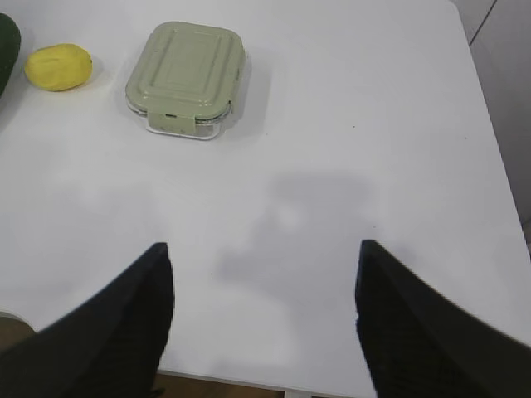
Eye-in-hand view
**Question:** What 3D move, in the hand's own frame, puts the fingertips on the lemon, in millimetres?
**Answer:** 207 to the left, 6 up, 354 forward

